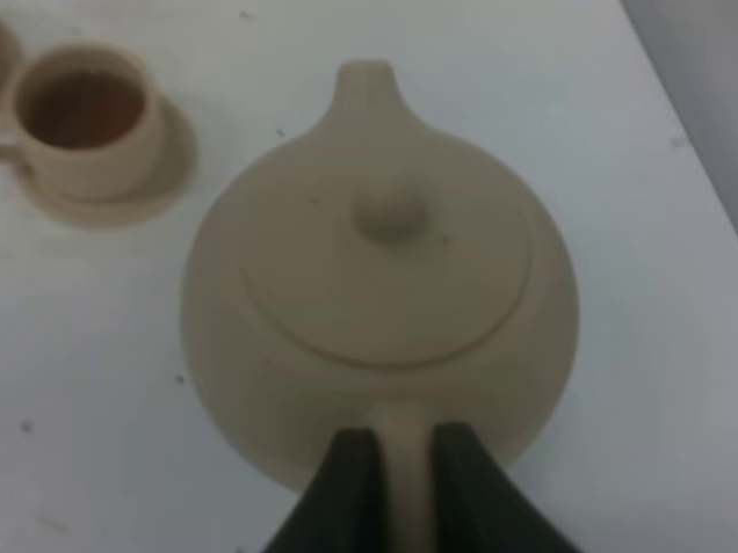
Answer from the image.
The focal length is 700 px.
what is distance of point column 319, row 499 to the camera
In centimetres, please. I'd say 9.1 centimetres.
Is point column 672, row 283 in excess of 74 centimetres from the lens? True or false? False.
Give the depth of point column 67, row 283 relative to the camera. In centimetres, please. I'd say 29.6 centimetres.
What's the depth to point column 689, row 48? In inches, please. Approximately 15.4 inches.
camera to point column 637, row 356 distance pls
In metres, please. 0.329 metres.
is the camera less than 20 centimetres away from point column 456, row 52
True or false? False.
